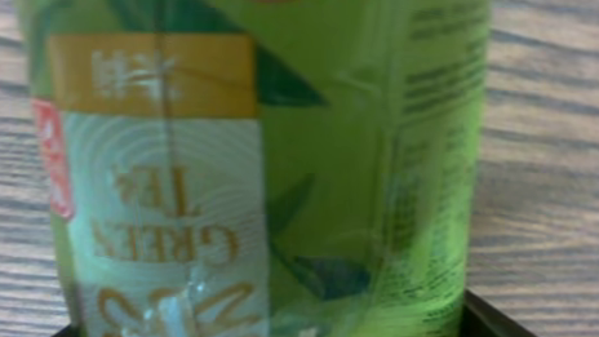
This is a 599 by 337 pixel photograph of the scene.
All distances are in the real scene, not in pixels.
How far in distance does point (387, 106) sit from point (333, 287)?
2.9cm

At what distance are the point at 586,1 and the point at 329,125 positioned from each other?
7.3cm

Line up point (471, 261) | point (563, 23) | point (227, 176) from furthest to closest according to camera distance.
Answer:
1. point (471, 261)
2. point (563, 23)
3. point (227, 176)

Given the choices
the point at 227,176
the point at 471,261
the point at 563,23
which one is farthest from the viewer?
the point at 471,261

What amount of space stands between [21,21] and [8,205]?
4.5cm

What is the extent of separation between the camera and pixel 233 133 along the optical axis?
0.189 ft

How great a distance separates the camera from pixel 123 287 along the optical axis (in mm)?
63

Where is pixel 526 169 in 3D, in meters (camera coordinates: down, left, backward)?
(0.000, -0.057, -0.105)

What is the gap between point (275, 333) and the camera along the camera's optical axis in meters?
0.065

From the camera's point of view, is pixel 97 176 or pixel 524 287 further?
pixel 524 287

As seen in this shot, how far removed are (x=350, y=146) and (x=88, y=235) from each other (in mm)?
42

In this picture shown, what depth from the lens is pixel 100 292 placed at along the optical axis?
6.5cm

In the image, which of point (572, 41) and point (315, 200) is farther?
point (572, 41)

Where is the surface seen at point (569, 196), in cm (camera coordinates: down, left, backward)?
(0.7, -7.0, -10.9)

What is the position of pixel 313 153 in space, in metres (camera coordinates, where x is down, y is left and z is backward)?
(-0.002, -0.002, -0.061)

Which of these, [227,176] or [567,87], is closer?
[227,176]

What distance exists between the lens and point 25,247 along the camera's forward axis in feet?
0.348

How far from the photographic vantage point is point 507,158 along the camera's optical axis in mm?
104

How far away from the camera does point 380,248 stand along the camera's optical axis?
0.223ft

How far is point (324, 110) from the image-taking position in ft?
0.197

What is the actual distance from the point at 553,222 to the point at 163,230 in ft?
0.331

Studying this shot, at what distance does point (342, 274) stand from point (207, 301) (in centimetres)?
2.1

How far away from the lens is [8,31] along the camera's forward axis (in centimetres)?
8.7
